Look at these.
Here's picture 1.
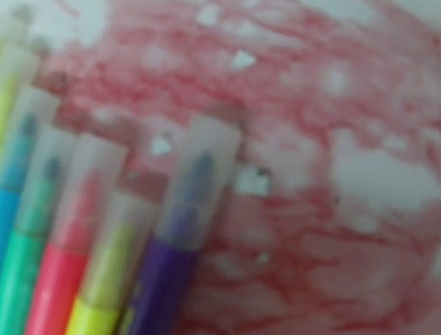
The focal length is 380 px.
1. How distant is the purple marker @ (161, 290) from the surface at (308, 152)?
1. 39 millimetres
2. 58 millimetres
2.
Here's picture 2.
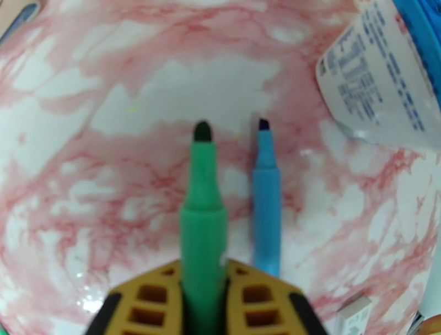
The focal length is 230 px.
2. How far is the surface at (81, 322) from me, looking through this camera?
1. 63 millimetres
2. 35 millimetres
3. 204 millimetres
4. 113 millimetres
4.
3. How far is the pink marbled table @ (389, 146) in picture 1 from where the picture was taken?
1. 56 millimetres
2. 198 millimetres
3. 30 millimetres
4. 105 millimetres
4.
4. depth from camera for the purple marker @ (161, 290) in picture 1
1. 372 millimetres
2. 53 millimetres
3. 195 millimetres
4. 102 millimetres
4.
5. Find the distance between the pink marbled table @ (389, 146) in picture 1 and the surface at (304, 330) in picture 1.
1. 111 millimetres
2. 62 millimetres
2.
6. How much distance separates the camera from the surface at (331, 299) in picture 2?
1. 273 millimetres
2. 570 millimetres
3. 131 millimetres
3.
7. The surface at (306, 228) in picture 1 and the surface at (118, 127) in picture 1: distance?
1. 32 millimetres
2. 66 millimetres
2.
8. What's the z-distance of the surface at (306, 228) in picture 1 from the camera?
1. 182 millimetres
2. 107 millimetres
2.
